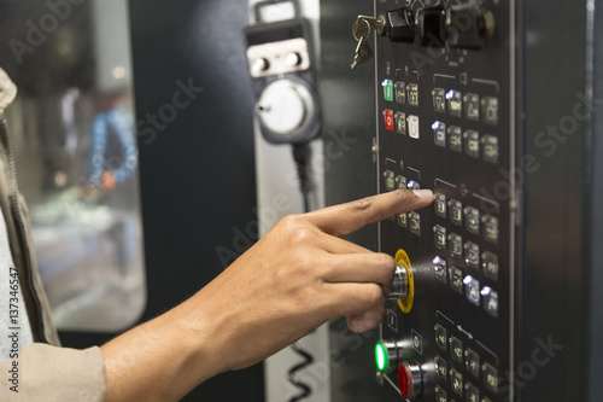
Please report the distance between the lens and the yellow ring around button seen at (407, 264). Roughly is fine. Answer: Looks like 1.0 metres.
How long would a straight line from the spot at pixel (104, 30) to the yellow ring around button seen at (407, 264) be? Roughly is fine. Answer: Estimated: 0.5 metres.
which of the spot at pixel (104, 30) and the spot at pixel (569, 261) does the camera see from farther away Answer: The more distant is the spot at pixel (104, 30).
Please estimate how far the spot at pixel (216, 30) lies from the spot at pixel (54, 47). Roughly is fine. Answer: Best guess: 0.2 metres.
Range to the spot at pixel (54, 47)? Roughly is fine. Answer: Approximately 1.4 metres.
